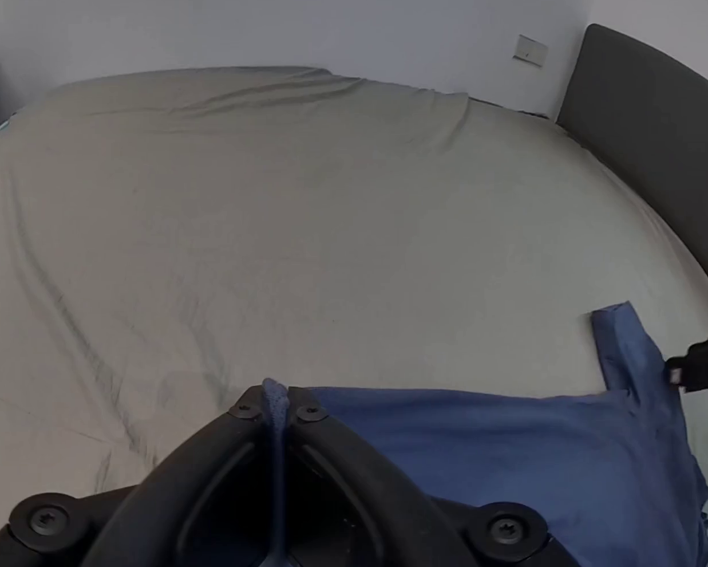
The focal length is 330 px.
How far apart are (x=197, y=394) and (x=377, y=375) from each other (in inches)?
6.05

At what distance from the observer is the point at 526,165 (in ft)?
2.338

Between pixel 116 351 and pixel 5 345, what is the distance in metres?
0.133

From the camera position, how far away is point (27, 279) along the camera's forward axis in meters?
0.236

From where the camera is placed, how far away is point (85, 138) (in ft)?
1.415

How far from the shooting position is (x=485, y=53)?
0.944 meters

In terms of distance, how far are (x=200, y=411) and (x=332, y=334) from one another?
13.6 cm

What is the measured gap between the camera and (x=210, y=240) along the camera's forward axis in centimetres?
34.1

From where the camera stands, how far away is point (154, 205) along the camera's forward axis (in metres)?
0.356

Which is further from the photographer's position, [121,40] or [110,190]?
[121,40]

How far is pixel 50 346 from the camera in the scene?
0.684 ft

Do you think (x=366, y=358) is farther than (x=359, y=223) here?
No

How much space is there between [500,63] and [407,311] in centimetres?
117.5

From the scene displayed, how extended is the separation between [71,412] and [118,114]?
0.646 m

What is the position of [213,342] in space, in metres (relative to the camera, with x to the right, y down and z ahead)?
(-0.122, 0.054, 0.267)

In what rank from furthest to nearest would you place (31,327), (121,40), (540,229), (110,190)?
(121,40) → (540,229) → (110,190) → (31,327)

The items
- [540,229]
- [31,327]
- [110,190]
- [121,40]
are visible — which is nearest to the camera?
[31,327]

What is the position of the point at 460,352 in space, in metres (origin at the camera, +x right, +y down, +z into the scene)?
(0.110, 0.071, 0.322)

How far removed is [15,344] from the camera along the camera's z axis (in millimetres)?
193

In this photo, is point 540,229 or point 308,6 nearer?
point 540,229

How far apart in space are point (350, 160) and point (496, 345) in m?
0.370

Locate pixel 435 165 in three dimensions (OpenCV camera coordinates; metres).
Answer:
(0.159, -0.215, 0.581)

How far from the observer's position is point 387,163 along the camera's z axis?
54.3 cm
